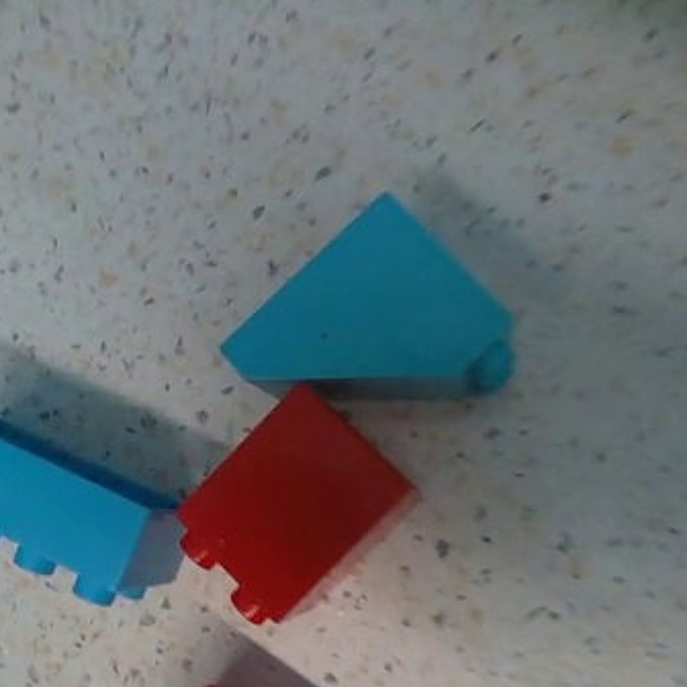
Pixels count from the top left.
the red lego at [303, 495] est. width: 4 centimeters
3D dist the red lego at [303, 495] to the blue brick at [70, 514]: 5 centimeters
